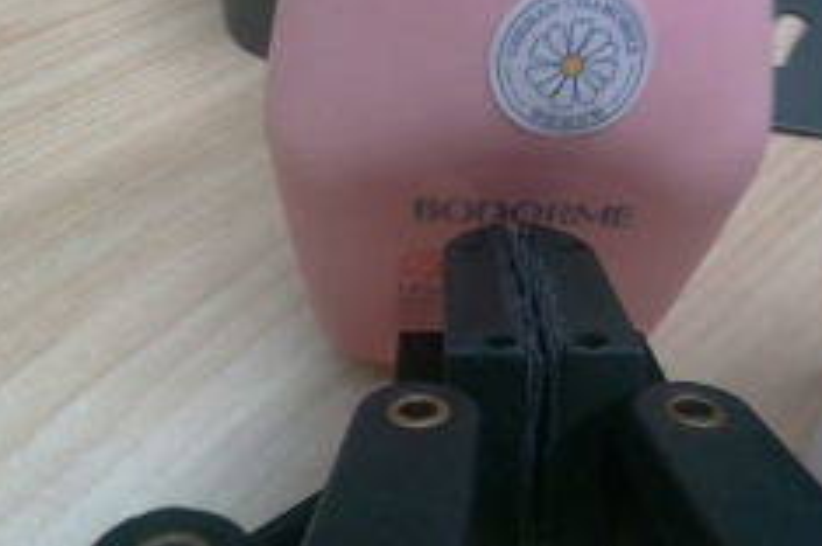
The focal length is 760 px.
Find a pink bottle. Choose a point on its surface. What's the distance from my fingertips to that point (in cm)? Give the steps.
Where the fingertips would meet: pixel (505, 317), depth ≈ 11.4 cm
Pink bottle: pixel (519, 47), depth ≈ 9.6 cm
Ahead = object depth - fingertip depth = 9.6 - 11.4 = -1.8 cm
Right of the fingertips ≈ 0.0 cm
Down from the fingertips ≈ -3.5 cm
Distance = sqrt(ahead^2 + right^2 + down^2) = sqrt((-1.8)^2 + 0.0^2 + (-3.5)^2) = 3.9 cm
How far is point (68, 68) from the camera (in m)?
0.196
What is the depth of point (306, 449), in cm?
14.6
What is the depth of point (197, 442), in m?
0.146
